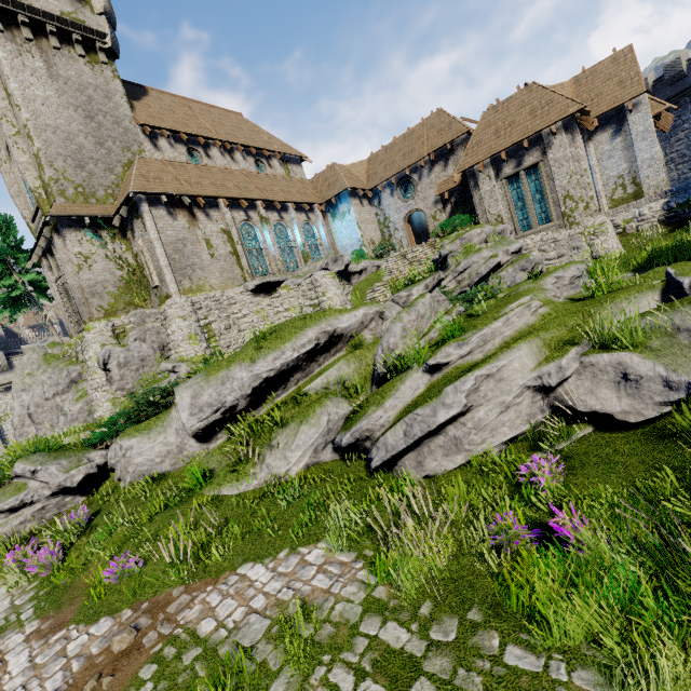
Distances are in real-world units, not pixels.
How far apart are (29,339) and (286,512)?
8867cm

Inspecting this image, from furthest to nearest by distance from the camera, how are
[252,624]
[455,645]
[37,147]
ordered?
1. [37,147]
2. [252,624]
3. [455,645]

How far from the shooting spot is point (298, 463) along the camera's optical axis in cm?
882

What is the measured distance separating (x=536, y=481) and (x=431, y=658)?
2941 millimetres

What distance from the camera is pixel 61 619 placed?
618cm

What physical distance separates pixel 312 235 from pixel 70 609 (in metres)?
26.1

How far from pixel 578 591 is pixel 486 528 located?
123 cm

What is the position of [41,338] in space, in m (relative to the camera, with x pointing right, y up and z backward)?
(-63.01, 1.45, -71.62)

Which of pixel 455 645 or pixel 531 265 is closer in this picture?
pixel 455 645

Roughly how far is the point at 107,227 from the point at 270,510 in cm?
1998

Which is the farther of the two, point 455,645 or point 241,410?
point 241,410

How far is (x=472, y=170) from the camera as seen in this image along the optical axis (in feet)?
71.9

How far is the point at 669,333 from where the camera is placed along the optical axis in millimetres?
5480

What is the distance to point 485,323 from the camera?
754cm

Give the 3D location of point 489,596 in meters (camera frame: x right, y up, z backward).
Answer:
(1.69, -2.95, -4.06)

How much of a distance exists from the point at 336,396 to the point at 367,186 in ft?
81.8

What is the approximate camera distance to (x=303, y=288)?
2141cm

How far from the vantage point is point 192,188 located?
2089cm

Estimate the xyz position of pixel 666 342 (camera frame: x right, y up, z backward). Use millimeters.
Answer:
(4914, 41, -5285)

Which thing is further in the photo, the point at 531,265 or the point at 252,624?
the point at 531,265

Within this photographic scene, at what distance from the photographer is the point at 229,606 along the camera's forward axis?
17.1 feet

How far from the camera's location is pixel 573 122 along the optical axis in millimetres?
18391

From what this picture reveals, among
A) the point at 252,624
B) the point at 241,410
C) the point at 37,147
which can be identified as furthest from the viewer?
the point at 37,147
